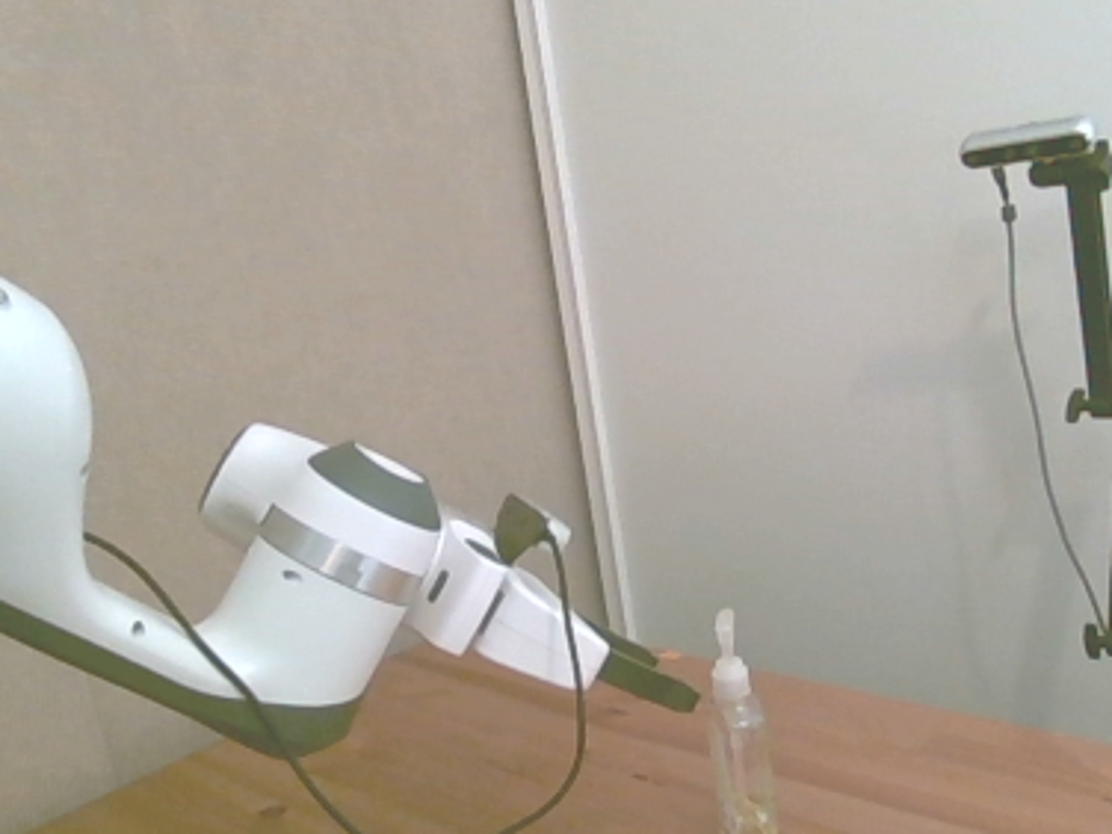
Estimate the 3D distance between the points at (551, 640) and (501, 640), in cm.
3.1
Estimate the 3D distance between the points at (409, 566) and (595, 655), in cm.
13.9
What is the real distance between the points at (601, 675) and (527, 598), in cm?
9.3
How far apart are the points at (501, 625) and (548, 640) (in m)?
0.031
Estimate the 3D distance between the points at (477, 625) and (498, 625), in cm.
1.3
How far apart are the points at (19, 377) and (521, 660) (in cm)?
33.5
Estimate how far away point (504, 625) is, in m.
0.717
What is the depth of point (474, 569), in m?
0.718
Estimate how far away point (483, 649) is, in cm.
71.8
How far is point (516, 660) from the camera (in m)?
0.717
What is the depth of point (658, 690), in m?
0.801
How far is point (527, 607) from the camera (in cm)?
71.7
